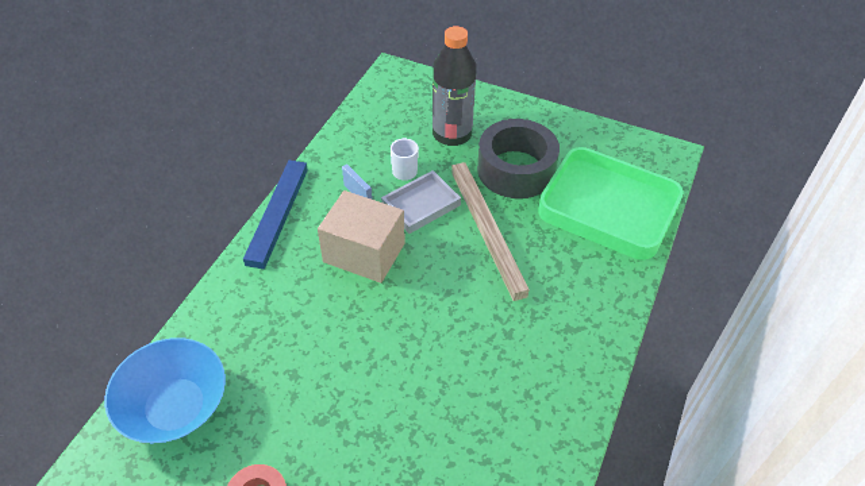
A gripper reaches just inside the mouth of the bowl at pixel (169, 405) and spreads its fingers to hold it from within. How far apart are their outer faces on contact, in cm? approximately 12 centimetres
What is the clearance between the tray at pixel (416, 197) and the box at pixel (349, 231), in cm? approximately 2 centimetres
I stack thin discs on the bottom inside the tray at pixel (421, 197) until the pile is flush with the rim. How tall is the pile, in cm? approximately 1 centimetre
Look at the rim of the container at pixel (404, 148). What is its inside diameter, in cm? approximately 3 centimetres
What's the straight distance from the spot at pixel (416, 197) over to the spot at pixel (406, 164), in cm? approximately 5 centimetres
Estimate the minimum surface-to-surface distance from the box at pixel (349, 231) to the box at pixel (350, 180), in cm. approximately 3 centimetres
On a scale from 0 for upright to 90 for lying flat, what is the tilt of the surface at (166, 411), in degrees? approximately 90 degrees
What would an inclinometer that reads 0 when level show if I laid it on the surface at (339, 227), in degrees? approximately 1 degree
